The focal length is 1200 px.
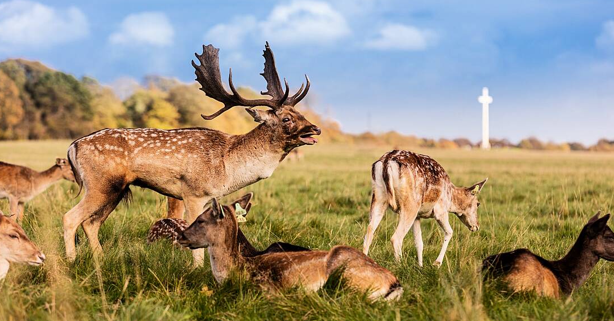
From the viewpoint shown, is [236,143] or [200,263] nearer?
[200,263]

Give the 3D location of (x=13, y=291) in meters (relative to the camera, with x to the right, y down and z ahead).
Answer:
(-2.17, 0.97, 8.91)

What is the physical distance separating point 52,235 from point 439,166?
5.35m

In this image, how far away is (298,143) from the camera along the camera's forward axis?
14.0 meters

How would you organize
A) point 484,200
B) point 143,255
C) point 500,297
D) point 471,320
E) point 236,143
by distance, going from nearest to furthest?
point 471,320 < point 500,297 < point 143,255 < point 236,143 < point 484,200

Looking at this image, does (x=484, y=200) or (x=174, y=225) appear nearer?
(x=174, y=225)

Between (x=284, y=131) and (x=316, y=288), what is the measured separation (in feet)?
15.8

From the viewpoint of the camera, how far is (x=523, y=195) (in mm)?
27409

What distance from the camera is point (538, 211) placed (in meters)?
21.9

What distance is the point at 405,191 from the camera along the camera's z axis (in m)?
14.1

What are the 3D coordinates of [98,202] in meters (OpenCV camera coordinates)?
(-2.29, 0.46, 13.25)

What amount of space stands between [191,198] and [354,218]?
6.92 metres

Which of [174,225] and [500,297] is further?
[174,225]

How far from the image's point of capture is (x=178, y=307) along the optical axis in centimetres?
899

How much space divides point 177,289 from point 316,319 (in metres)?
1.53

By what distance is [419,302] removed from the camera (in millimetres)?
8650

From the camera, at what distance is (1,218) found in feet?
33.9

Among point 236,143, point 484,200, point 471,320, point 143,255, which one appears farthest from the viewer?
point 484,200

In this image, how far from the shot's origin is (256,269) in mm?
9876

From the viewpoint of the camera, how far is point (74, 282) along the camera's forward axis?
9501 mm

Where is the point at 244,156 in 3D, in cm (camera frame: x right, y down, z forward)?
(-72, -5, 1386)

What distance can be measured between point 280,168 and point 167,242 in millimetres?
38984

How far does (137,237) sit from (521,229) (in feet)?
16.6
